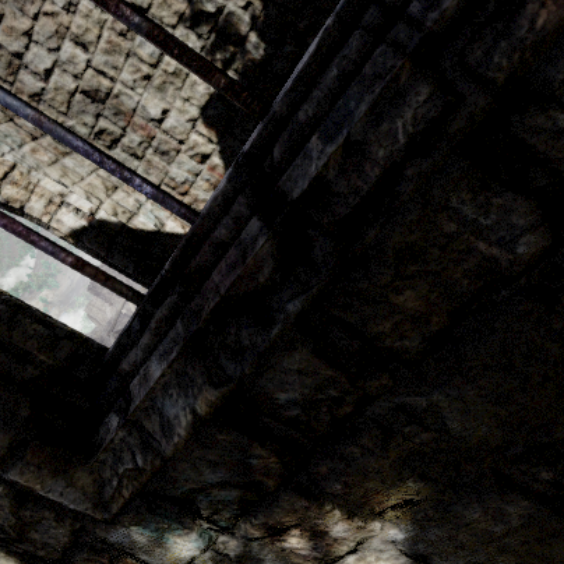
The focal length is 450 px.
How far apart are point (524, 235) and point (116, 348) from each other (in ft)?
4.04

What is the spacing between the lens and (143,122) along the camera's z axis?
248 inches

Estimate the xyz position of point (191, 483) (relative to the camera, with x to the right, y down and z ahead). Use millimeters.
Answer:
(-320, 696, 1581)

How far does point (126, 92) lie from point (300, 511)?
6127 mm

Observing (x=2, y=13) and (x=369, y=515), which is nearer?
(x=369, y=515)

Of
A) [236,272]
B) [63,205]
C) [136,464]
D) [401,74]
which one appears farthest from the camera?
[63,205]

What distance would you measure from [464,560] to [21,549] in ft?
5.74

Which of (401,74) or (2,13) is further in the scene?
(2,13)

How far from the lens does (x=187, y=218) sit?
1274mm

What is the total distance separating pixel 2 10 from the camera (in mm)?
5571

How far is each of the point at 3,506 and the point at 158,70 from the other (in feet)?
18.8

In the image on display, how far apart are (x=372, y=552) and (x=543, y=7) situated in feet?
5.75

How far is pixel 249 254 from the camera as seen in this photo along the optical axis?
108 cm

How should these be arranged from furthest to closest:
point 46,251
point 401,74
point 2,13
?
point 2,13
point 46,251
point 401,74

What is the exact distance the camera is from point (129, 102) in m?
6.16

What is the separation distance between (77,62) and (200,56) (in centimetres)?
607

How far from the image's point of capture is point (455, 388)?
1307 mm

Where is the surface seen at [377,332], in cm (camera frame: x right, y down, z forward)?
(25, 13, 122)

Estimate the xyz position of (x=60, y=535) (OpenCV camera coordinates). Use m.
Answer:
(-0.89, 1.01, 1.79)

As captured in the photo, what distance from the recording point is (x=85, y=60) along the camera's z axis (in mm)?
5881

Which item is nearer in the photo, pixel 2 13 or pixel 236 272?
pixel 236 272

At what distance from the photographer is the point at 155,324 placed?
1361 millimetres

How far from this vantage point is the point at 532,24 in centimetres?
78
